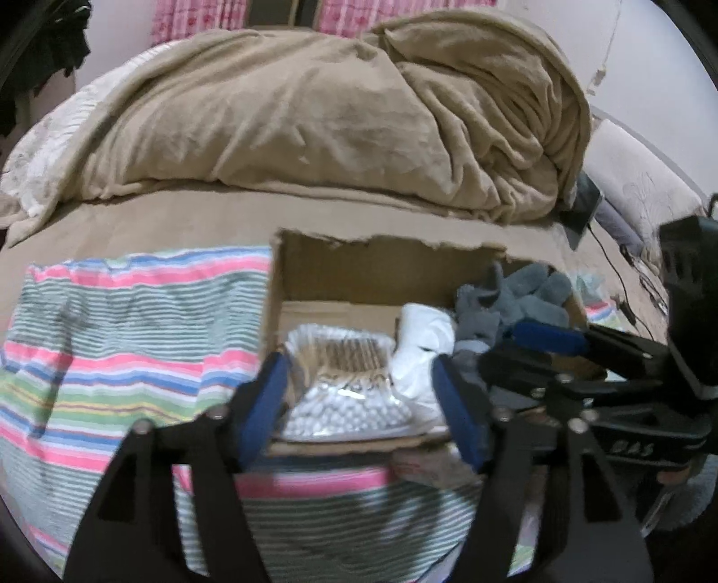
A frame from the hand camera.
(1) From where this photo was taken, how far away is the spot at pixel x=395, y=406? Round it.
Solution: Maybe 0.12 m.
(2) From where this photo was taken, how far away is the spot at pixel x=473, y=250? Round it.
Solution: Maybe 0.20 m.
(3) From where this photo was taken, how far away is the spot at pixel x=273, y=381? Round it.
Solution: Maybe 0.10 m.
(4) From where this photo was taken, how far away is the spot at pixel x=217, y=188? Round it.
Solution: Maybe 0.33 m.
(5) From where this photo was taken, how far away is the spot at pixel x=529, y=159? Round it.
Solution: Maybe 0.39 m.
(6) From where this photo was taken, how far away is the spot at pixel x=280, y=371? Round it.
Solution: Maybe 0.11 m.
